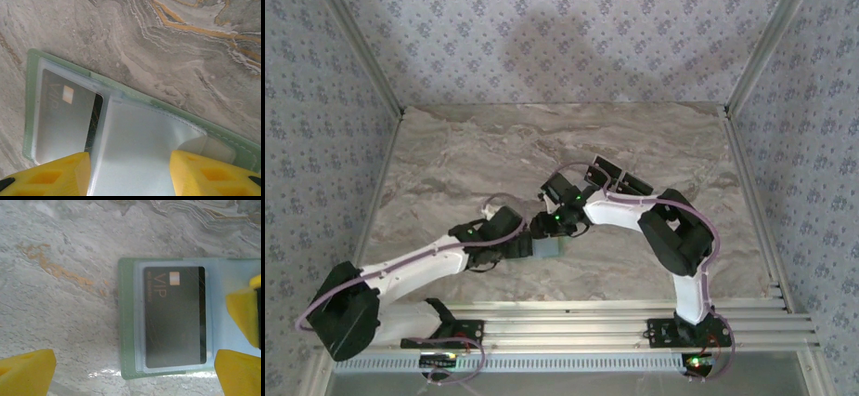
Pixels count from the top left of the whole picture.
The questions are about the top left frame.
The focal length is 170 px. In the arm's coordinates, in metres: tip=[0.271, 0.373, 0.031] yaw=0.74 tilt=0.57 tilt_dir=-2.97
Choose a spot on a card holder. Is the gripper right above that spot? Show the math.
Card holder: pixel (30, 103)
Spot straight below the gripper: (141, 149)
Offset right in the picture: about -0.110 m
Offset up in the picture: about 0.020 m
Picture right, in the arm's axes = (cos(yaw), sin(yaw)) = (cos(0.74), sin(0.74)) = (0.738, 0.674)
Picture up, in the arm's axes = (-sin(yaw), cos(yaw)) = (-0.674, 0.738)
Move = offset right * picture right + offset up * picture up = -0.110 * (0.738, 0.674) + 0.020 * (-0.674, 0.738) = (-0.095, -0.059) m
Target = tip + move = (0.271, 0.373) + (-0.095, -0.059) = (0.176, 0.314) m
Distance to move = sqrt((-0.095)^2 + (-0.059)^2) = 0.112 m
Lined up (within 0.02 m)? 0.112 >= 0.02, so no
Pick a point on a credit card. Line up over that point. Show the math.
Credit card: pixel (61, 121)
Spot straight below the gripper: (141, 149)
Offset right in the picture: about -0.066 m
Offset up in the picture: about 0.010 m
Picture right, in the arm's axes = (cos(yaw), sin(yaw)) = (cos(0.74), sin(0.74)) = (0.738, 0.674)
Picture up, in the arm's axes = (-sin(yaw), cos(yaw)) = (-0.674, 0.738)
Move = offset right * picture right + offset up * picture up = -0.066 * (0.738, 0.674) + 0.010 * (-0.674, 0.738) = (-0.055, -0.037) m
Target = tip + move = (0.271, 0.373) + (-0.055, -0.037) = (0.216, 0.336) m
Distance to move = sqrt((-0.055)^2 + (-0.037)^2) = 0.066 m
Lined up before moving (within 0.02 m)? 0.066 >= 0.02, so no
